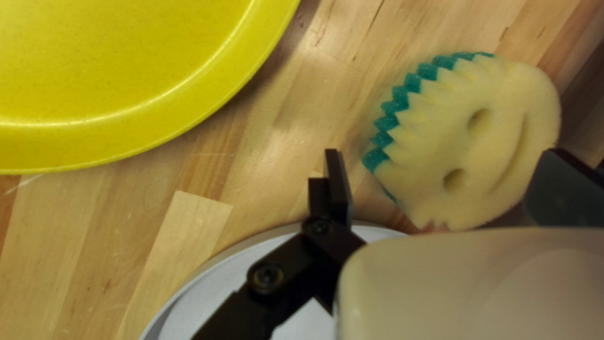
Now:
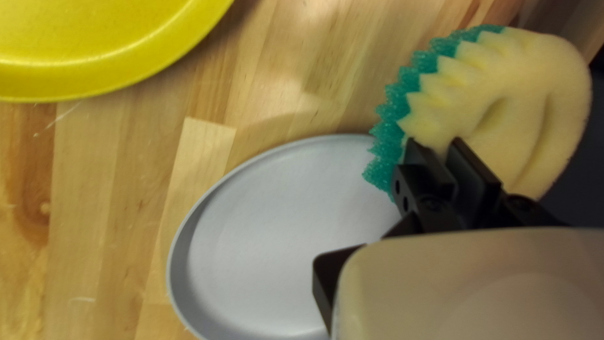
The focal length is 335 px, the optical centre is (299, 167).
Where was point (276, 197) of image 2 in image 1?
hidden
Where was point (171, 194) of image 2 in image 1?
[147, 273]
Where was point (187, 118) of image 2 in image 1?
[178, 192]
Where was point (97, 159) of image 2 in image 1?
[63, 231]
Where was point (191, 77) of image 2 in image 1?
[189, 147]
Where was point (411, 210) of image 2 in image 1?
on the gripper
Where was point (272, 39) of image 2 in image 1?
[285, 114]
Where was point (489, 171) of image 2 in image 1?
moved
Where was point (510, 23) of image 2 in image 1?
hidden
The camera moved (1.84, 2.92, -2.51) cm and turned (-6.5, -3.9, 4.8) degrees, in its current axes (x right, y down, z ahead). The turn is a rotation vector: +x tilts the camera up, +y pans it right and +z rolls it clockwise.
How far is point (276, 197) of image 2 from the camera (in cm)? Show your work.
In image 1: hidden, so can't triangulate
Estimated depth ≈ 26.2 cm
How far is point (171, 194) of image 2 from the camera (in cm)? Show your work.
In image 1: (147, 273)
Lens distortion: small
Corrected for the turn = (147, 273) rotated by (6.5, 3.9, -4.8) degrees = (185, 241)
Parallax in y = 241 - 194 = 47 px
Pixels from centre = 241 - 167 = 74 px
Depth = (focal length × move down - pixels from centre × move ahead) / parallax = (335 × 2.92 - 74 × (-2.51)) / 47 = (978.2 - (-185.74)) / 47 = 1163.94 / 47 = 24.8 cm
